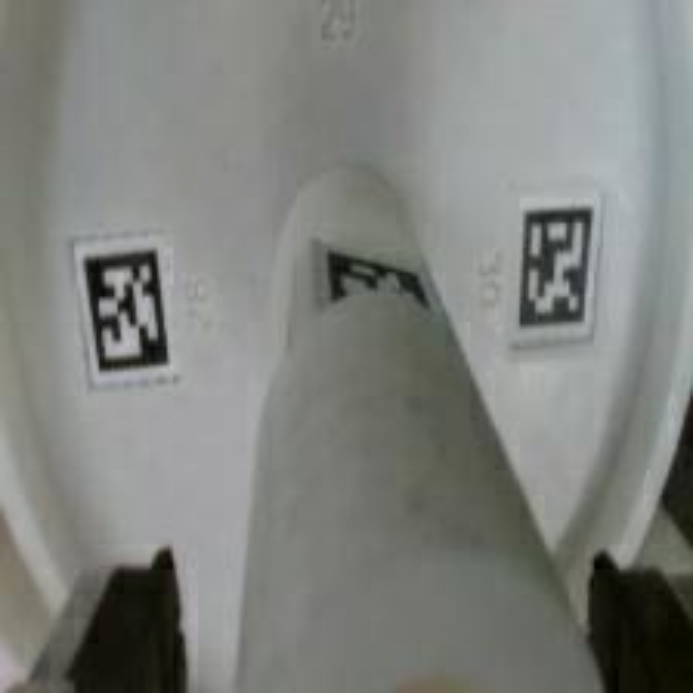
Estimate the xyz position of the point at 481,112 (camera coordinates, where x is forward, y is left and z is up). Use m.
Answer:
(0.135, -0.036, 0.035)

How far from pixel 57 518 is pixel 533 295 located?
14.7 cm

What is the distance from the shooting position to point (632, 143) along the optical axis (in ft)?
0.458

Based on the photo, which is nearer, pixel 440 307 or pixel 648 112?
pixel 440 307

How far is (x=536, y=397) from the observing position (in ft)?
0.507

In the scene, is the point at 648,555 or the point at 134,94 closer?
the point at 134,94

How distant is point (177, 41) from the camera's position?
126mm

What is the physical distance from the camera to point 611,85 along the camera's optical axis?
13.6 centimetres

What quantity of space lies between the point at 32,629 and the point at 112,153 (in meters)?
0.079

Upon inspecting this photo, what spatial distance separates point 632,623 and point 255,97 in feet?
0.351

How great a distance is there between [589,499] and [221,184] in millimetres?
129

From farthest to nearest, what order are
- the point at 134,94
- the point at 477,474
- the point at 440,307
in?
the point at 134,94
the point at 440,307
the point at 477,474

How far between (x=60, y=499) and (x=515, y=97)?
14.8cm

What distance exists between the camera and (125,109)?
0.128 metres

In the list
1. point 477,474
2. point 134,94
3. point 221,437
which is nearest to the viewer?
point 477,474

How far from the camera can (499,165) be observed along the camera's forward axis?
0.139m

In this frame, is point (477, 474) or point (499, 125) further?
point (499, 125)

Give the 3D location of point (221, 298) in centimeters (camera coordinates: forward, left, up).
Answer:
(14.1, 3.7, 0.7)

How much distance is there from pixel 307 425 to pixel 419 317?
0.075 feet

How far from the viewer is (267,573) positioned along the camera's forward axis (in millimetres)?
55

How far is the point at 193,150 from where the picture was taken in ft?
0.432

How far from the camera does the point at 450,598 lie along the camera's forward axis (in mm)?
46

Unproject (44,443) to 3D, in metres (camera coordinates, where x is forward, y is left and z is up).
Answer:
(0.144, 0.090, -0.017)
